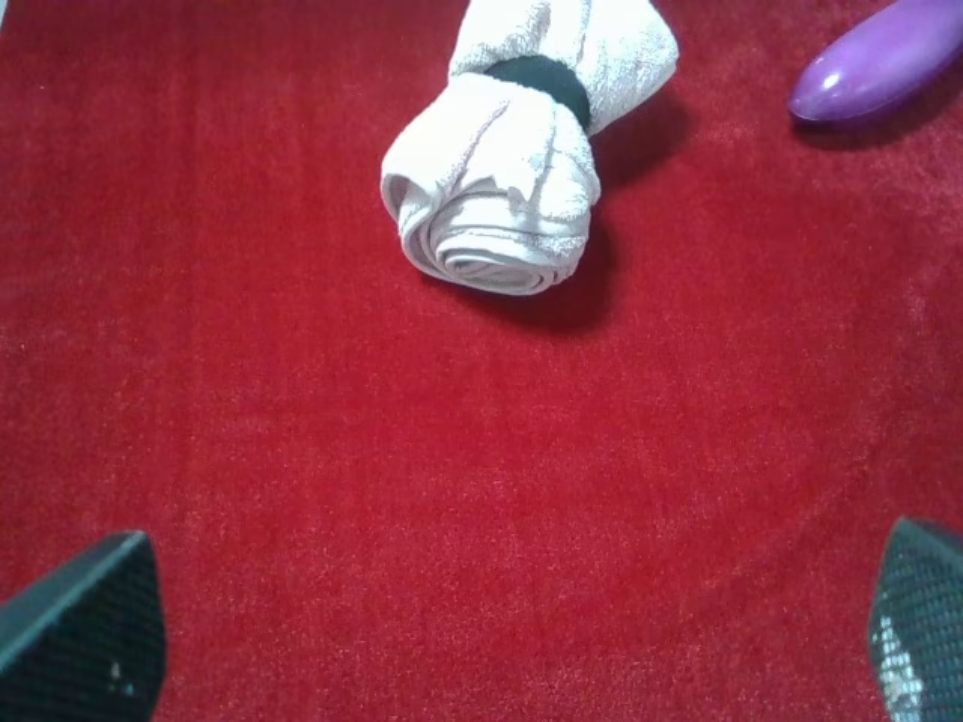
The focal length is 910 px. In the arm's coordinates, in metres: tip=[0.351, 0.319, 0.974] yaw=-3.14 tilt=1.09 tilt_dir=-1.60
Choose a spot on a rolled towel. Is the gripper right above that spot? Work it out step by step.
Rolled towel: pixel (503, 167)
Spot straight below the gripper: below the image
Error right in the image ~ 0.010 m
Error up in the image ~ 0.232 m
Image right, in the arm's axes = (cos(yaw), sin(yaw)) = (cos(-3.14), sin(-3.14)) = (-1.000, -0.002)
Image up, in the arm's axes = (-sin(yaw), cos(yaw)) = (0.002, -1.000)
Move = error right * image right + error up * image up = 0.010 * (-1.000, -0.002) + 0.232 * (0.002, -1.000) = (-0.010, -0.232) m
New position = tip + move = (0.351, 0.319) + (-0.010, -0.232) = (0.341, 0.087) m
Distance to move = sqrt((-0.010)**2 + (-0.232)**2) = 0.232 m
Lined up (within 0.02 m)? 0.232 >= 0.02, so no
